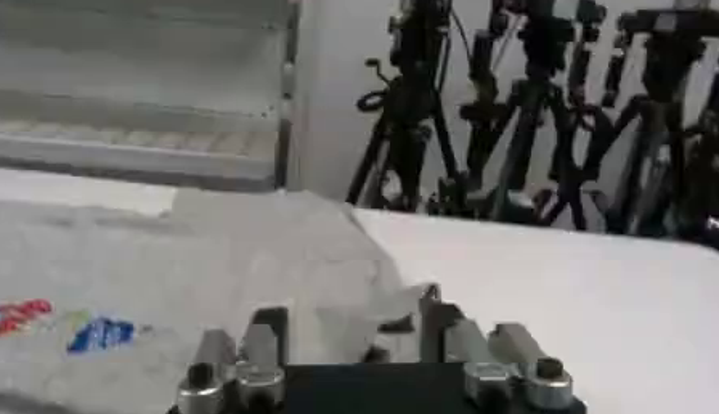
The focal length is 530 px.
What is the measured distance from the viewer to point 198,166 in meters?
0.918

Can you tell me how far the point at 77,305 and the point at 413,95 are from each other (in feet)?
2.407

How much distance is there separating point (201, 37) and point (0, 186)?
31.46 inches

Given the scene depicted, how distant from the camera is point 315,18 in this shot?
4.579 feet

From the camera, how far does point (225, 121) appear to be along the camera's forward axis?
1.202 metres

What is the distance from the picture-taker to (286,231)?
473 mm

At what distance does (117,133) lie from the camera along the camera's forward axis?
39.87 inches

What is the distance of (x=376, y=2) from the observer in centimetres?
141.2

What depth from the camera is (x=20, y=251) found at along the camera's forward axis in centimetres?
38.6

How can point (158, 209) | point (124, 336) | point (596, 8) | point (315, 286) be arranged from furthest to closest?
point (596, 8), point (158, 209), point (315, 286), point (124, 336)

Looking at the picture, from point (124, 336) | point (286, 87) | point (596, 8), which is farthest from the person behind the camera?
point (596, 8)

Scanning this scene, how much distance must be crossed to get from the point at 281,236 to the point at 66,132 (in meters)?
0.739

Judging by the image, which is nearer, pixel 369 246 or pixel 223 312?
pixel 223 312

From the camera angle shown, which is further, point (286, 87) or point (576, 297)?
point (286, 87)

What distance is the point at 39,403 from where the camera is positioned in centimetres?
23.3

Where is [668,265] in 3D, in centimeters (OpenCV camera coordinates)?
(29.7, 5.6, 51.7)

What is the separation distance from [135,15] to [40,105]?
0.951ft

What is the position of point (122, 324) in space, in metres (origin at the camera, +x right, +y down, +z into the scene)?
(-0.144, 0.071, 0.317)

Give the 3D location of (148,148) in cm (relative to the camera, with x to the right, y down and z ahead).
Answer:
(-36.8, -10.2, 91.3)

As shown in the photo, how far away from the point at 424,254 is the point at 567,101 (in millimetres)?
865

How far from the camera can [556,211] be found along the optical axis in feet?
4.114

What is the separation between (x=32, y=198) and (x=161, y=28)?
32.63 inches

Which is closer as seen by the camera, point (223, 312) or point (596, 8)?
point (223, 312)
